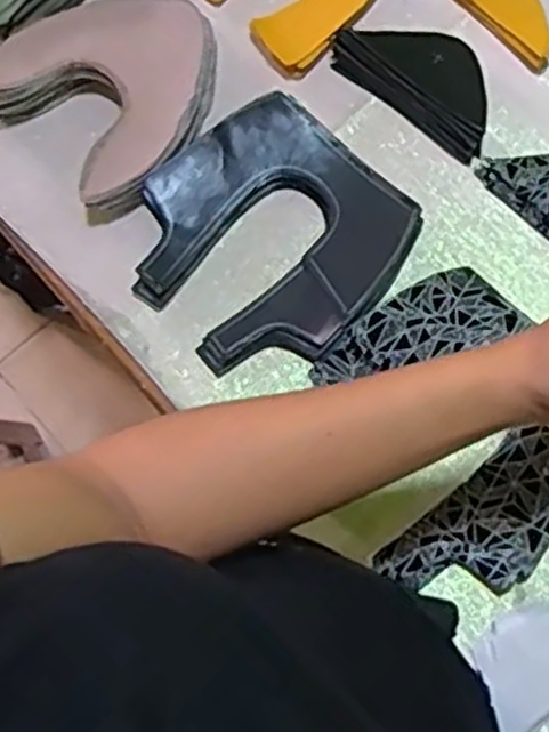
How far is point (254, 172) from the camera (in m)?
0.613
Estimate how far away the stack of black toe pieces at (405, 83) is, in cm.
67.5
